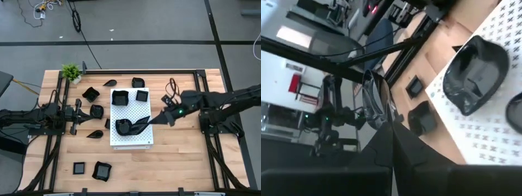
Tell me if the black teardrop plate seen at (375,100) is nearer to the camera than 9.1 centimeters. -> No.
Quick one: depth of the board seen at (501,147)? Answer in centimetres. No need to be exact. -> 21 centimeters.
Depth of point (479,105) minus depth of point (490,187)? Answer in centimetres. No need to be exact. -> 19 centimeters.
Depth reading at point (261,141)? Answer in centimetres. No need to be exact. -> 195 centimeters.
Give the depth of point (506,81) relative to the camera. Answer in centimetres. No need to be exact. -> 23 centimeters.
Let me know the depth of point (270,43). Answer in centimetres. No need to be exact. -> 52 centimeters.
